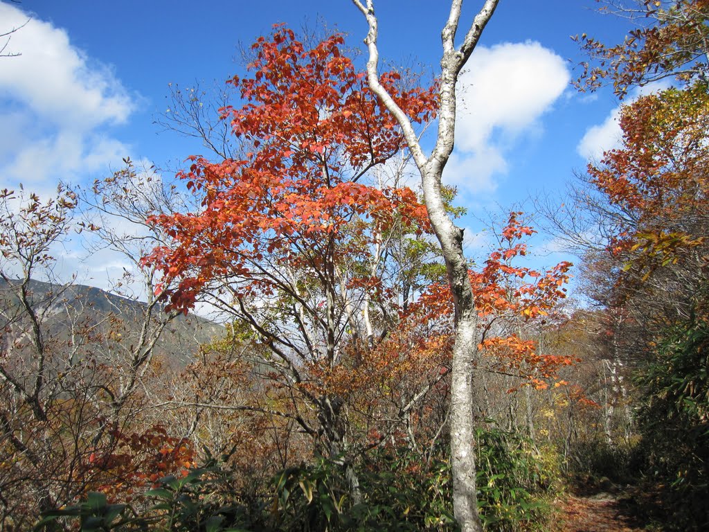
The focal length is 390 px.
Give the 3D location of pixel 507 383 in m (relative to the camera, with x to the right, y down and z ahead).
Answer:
(3.66, 2.81, 9.47)

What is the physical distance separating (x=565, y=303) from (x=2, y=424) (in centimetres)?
1315

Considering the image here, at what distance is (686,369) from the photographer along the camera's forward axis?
17.0ft

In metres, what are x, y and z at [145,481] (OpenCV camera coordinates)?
(-2.60, 2.68, 4.91)

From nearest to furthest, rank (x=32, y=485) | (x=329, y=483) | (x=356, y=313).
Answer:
(x=329, y=483) → (x=32, y=485) → (x=356, y=313)

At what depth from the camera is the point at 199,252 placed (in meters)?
4.46

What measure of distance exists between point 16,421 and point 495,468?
5712 millimetres

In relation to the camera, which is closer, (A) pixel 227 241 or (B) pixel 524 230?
(A) pixel 227 241

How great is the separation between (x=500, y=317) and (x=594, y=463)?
6242 mm

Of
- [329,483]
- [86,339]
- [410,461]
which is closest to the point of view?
[329,483]

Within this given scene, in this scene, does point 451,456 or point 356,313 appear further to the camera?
point 356,313

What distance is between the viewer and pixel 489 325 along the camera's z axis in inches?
239

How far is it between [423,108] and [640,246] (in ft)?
11.7

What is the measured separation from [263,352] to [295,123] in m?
3.41

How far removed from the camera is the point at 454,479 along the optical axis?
3.15 metres

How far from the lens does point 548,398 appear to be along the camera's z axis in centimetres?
1392

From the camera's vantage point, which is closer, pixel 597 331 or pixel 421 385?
pixel 421 385

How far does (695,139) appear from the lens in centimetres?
840

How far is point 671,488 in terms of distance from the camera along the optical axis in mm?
5270

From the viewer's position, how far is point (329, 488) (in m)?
2.55

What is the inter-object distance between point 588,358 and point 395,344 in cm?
1214

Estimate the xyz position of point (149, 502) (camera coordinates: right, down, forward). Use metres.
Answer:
(-2.52, 2.91, 4.86)

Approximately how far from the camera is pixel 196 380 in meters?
7.31
